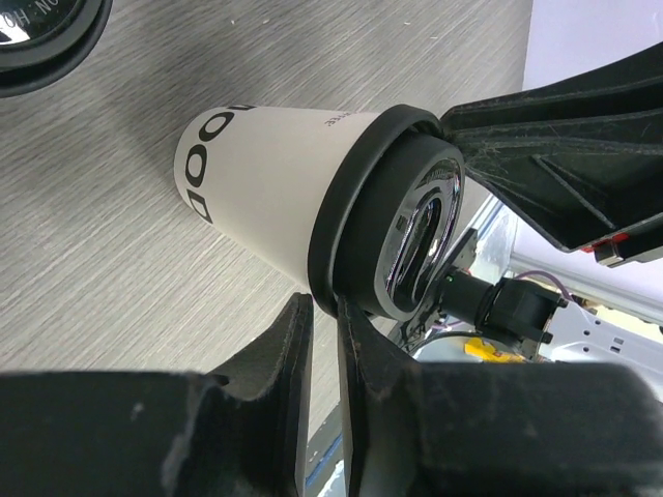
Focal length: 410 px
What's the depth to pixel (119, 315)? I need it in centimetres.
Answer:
20.7 cm
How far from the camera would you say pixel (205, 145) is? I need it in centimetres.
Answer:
18.2 cm
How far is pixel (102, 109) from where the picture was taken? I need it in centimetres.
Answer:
16.7 cm
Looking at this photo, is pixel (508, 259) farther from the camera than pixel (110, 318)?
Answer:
Yes
